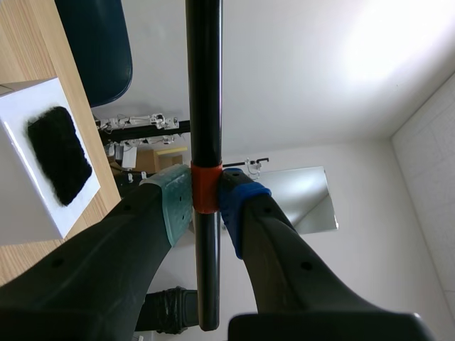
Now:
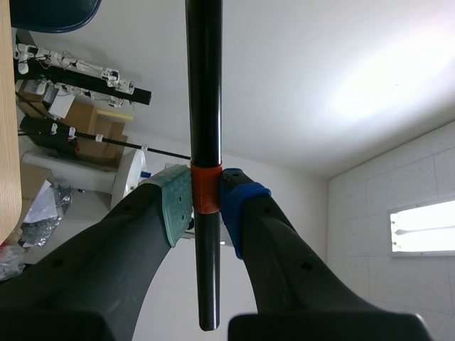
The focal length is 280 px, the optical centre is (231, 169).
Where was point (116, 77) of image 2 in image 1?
[162, 119]
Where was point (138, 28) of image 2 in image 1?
[165, 73]
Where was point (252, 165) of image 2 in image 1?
[306, 151]
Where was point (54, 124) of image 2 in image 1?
[129, 174]
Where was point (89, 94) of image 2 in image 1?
[146, 141]
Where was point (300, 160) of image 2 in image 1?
[351, 129]
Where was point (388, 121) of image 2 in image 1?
[425, 56]
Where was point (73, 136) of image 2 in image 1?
[146, 178]
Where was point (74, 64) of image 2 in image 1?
[128, 121]
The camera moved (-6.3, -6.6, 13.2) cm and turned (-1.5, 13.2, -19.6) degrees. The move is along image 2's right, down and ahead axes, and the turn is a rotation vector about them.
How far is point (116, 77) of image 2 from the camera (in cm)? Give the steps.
In image 1: (162, 119)
Lens distortion: small
Without the rotation = (162, 119) rotated by (1.5, -13.2, 19.6) degrees = (114, 73)
Parallax in y = 73 − 77 = -4 px, too small to triangulate
Estimated depth ≈ 153.5 cm
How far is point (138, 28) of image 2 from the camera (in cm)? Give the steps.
In image 1: (165, 73)
Lens distortion: small
Without the rotation = (165, 73) rotated by (1.5, -13.2, 19.6) degrees = (134, 28)
Parallax in x = 134 − 138 = -4 px, too small to triangulate
Estimated depth ≈ 134.1 cm
